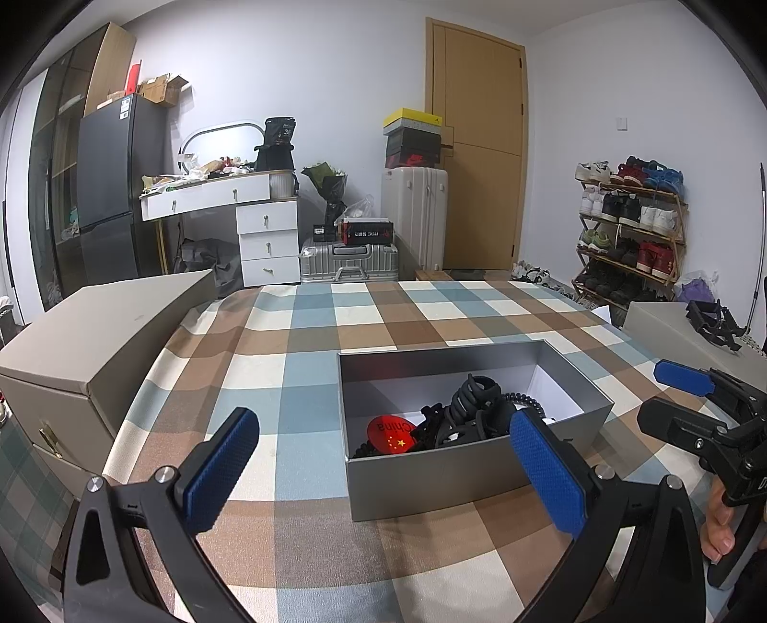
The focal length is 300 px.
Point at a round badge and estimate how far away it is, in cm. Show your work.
Location: (387, 433)
Opposite edges: (367, 433), (411, 436)
Apparent size = √((411 − 367)² + (436 − 433)²) = 44 px
Actual size ≈ 3.0 cm
Depth = focal length × actual size ÷ apparent size = 300 × 3.0 ÷ 44 = 20.5 cm
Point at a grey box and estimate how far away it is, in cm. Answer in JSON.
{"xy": [395, 381], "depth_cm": 22.5}
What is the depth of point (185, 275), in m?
0.450
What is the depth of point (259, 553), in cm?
12.2
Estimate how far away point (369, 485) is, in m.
0.134
